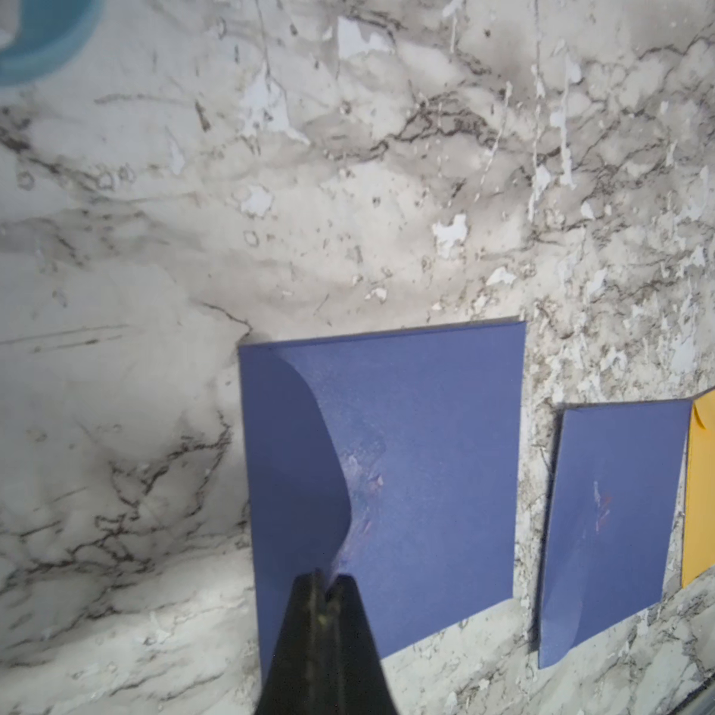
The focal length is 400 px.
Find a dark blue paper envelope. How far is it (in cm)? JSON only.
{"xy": [384, 420], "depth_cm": 13.1}
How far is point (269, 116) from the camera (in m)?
0.11
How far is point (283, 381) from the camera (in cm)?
11.6
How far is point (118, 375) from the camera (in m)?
0.10
